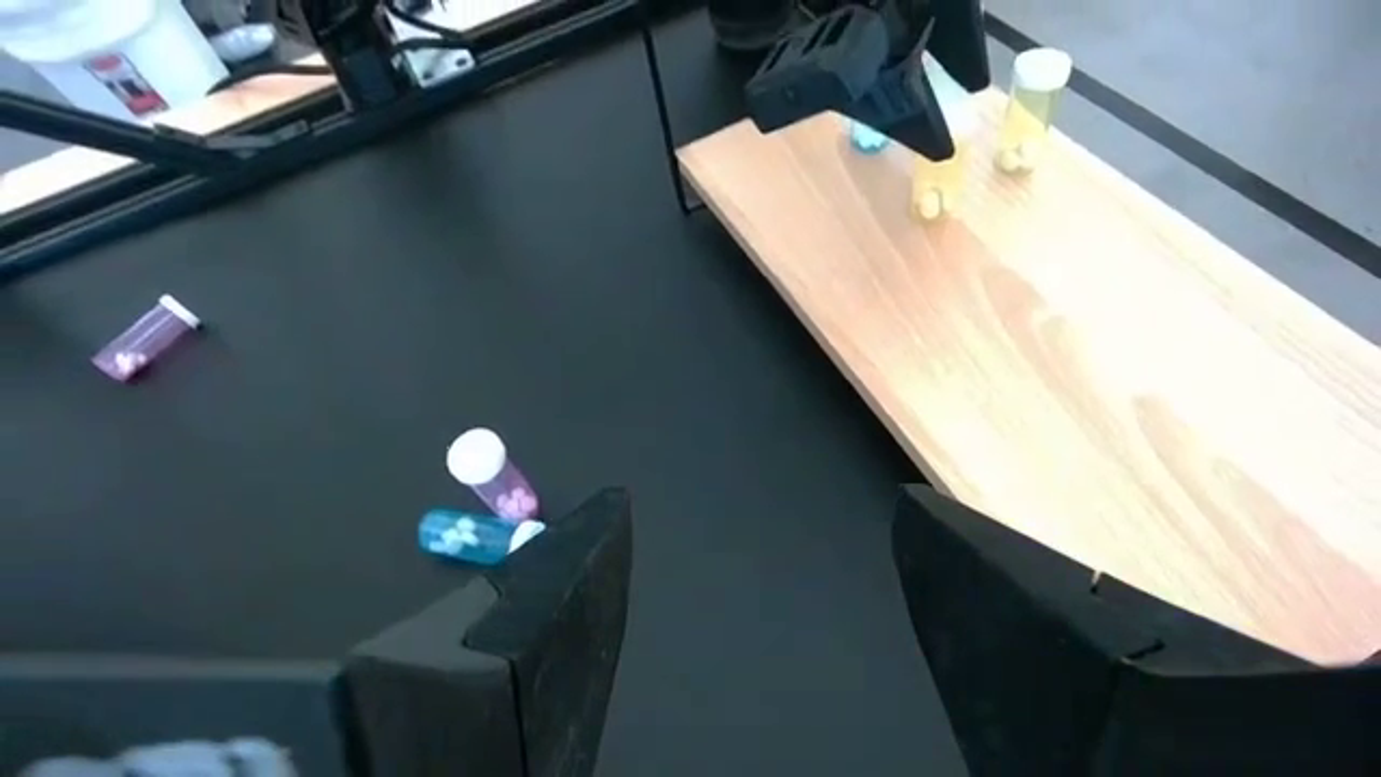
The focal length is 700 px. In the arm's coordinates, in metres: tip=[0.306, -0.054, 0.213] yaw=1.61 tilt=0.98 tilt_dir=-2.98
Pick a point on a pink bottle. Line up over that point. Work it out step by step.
Pink bottle: at (482, 467)
Where the gripper would land: (813, 738)
Error right in the picture ≈ -0.137 m
Error up in the picture ≈ 0.106 m
Picture right, in the arm's axes = (cos(yaw), sin(yaw)) = (cos(1.61), sin(1.61)) = (-0.039, 0.999)
Picture up, in the arm's axes = (-sin(yaw), cos(yaw)) = (-0.999, -0.039)
Move = error right × picture right + error up × picture up = -0.137 × (-0.039, 0.999) + 0.106 × (-0.999, -0.039) = (-0.101, -0.141) m
New position = tip + move = (0.306, -0.054) + (-0.101, -0.141) = (0.205, -0.195) m
Length of the move = √((-0.101)² + (-0.141)²) = 0.173 m
Lined up already (within 0.02 m)? 0.173 ≥ 0.02, so no
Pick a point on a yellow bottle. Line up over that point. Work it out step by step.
Yellow bottle: at (1043, 67)
Where the gripper would land: (813, 738)
Error right in the picture ≈ 0.149 m
Error up in the picture ≈ 0.291 m
Picture right, in the arm's axes = (cos(yaw), sin(yaw)) = (cos(1.61), sin(1.61)) = (-0.039, 0.999)
Picture up, in the arm's axes = (-sin(yaw), cos(yaw)) = (-0.999, -0.039)
Move = error right × picture right + error up × picture up = 0.149 × (-0.039, 0.999) + 0.291 × (-0.999, -0.039) = (-0.297, 0.138) m
New position = tip + move = (0.306, -0.054) + (-0.297, 0.138) = (0.009, 0.084) m
Length of the move = √((-0.297)² + 0.138²) = 0.327 m
Lined up already (within 0.02 m)? 0.327 ≥ 0.02, so no
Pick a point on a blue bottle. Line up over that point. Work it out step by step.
Blue bottle: at (471, 538)
Where the gripper would land: (813, 738)
Error right in the picture ≈ -0.160 m
Error up in the picture ≈ 0.091 m
Picture right, in the arm's axes = (cos(yaw), sin(yaw)) = (cos(1.61), sin(1.61)) = (-0.039, 0.999)
Picture up, in the arm's axes = (-sin(yaw), cos(yaw)) = (-0.999, -0.039)
Move = error right × picture right + error up × picture up = -0.160 × (-0.039, 0.999) + 0.091 × (-0.999, -0.039) = (-0.085, -0.163) m
New position = tip + move = (0.306, -0.054) + (-0.085, -0.163) = (0.221, -0.217) m
Length of the move = √((-0.085)² + (-0.163)²) = 0.184 m
Lined up already (within 0.02 m)? 0.184 ≥ 0.02, so no
